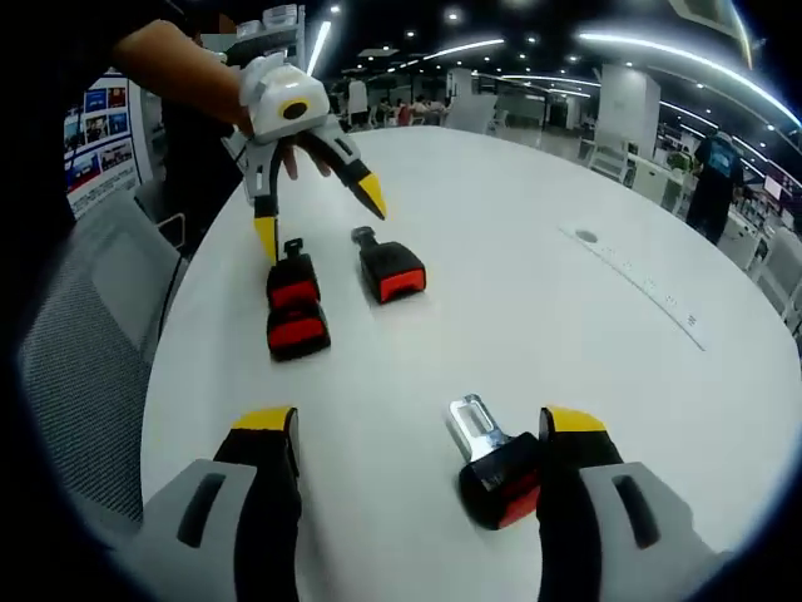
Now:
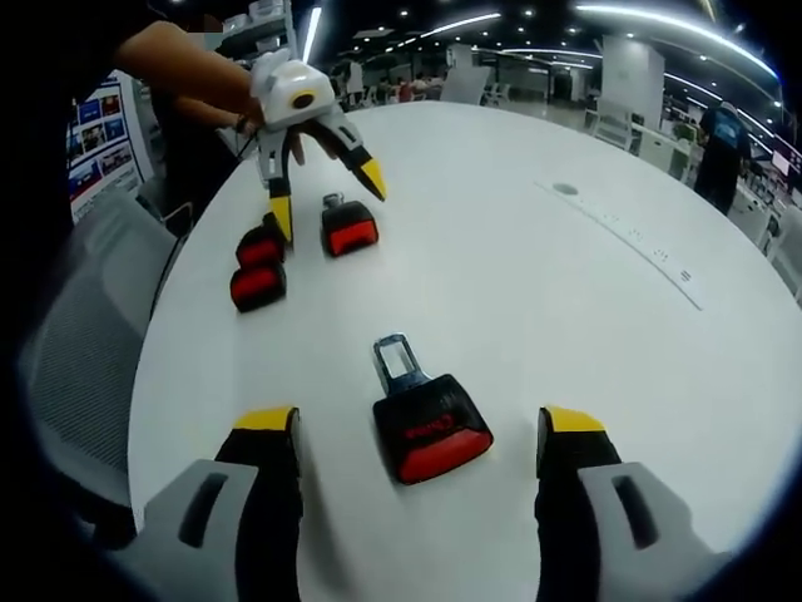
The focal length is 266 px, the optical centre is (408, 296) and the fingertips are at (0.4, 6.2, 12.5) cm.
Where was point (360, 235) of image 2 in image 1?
[408, 282]
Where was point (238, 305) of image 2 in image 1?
[275, 351]
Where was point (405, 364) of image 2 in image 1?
[481, 423]
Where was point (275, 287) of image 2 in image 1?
[319, 336]
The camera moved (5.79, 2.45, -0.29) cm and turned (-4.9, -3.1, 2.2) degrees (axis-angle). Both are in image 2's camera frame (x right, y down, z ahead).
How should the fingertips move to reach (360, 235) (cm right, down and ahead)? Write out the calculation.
In image 1: (408, 282)
Lens distortion: small
Corrected for the turn = (408, 282) rotated by (4.9, 3.1, -2.2) degrees = (421, 259)
Disparity in x = 421 - 360 = 61 px
Pixels from centre = 421 - 408 = 13 px
Depth = (focal length * move right - pixels from centre * move ahead) / disparity = (266 * 5.79 - 13 * (-0.29)) / 61 = (1540.14 - (-3.77)) / 61 = 1543.91 / 61 = 25.3 cm
Right of the camera ≈ -4.7 cm
Down from the camera ≈ -6.0 cm
Offset = (right, down, depth) - fingertips = (-4.7, -6.0, 25.3) - (0.4, 6.2, 12.5) = (-5.1, -12.2, 12.8) cm
Between the fingers? no
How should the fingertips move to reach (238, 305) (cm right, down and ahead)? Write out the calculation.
In image 1: (275, 351)
Lens distortion: too large to triangulate
Estimated depth ≈ 20.1 cm
Right of the camera ≈ -15.1 cm
Down from the camera ≈ 0.8 cm
Offset = (right, down, depth) - fingertips = (-15.1, 0.8, 20.1) - (0.4, 6.2, 12.5) = (-15.5, -5.4, 7.6) cm
Between the fingers? no
